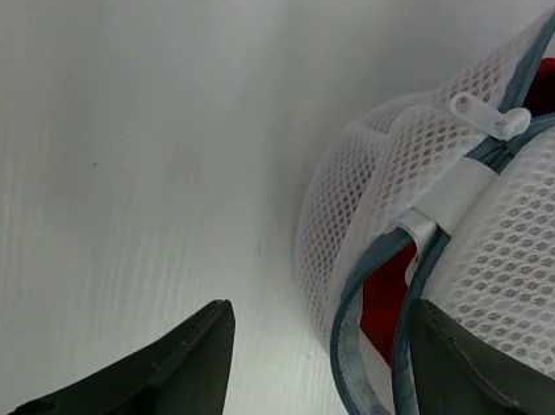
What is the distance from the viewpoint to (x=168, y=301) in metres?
0.253

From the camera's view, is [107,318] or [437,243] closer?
[437,243]

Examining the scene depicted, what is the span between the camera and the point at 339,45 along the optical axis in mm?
265

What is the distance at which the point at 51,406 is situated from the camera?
75 mm

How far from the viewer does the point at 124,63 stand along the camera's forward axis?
0.241 meters

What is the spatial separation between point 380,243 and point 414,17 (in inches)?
6.69

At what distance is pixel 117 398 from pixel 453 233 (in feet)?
0.343

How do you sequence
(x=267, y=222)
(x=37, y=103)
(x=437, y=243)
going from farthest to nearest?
(x=267, y=222) > (x=37, y=103) > (x=437, y=243)

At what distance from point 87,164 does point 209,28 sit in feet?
0.278

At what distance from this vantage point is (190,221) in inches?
9.96

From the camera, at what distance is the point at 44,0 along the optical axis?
0.759 feet

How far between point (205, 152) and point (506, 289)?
157mm

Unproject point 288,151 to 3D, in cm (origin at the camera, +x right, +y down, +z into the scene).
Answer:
(0.6, -2.8, 26.2)

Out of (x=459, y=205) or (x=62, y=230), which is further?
(x=62, y=230)

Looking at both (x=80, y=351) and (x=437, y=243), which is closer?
(x=437, y=243)

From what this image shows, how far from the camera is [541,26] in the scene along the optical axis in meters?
0.156

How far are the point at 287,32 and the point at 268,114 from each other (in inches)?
1.62

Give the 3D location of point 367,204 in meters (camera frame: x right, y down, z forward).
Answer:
(0.029, -0.001, 0.166)

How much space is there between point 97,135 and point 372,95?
13.7 cm

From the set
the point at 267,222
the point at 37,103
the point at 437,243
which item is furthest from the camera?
the point at 267,222

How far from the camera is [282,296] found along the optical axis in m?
0.268

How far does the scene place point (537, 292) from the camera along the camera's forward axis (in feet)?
0.464

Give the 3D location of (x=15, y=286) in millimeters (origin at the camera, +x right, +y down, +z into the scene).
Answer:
(-118, 36, 237)
